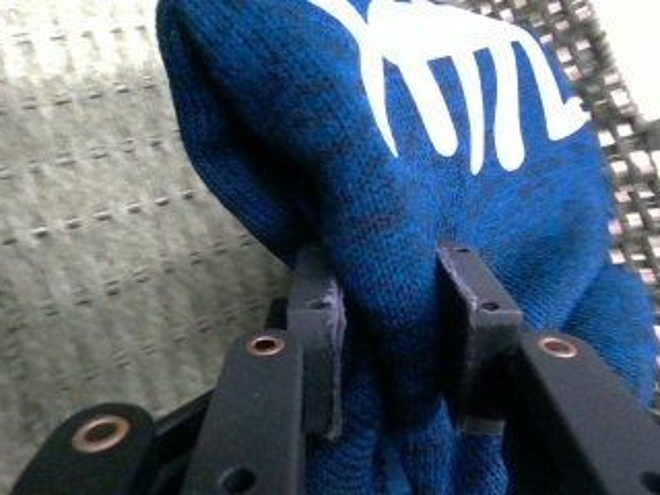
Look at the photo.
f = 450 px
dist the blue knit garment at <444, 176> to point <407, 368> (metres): 0.054
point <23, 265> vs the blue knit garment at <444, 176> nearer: blue knit garment at <444, 176>
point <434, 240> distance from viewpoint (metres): 0.092
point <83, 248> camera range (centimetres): 16.7
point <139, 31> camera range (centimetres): 18.9
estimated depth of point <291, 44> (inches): 3.1
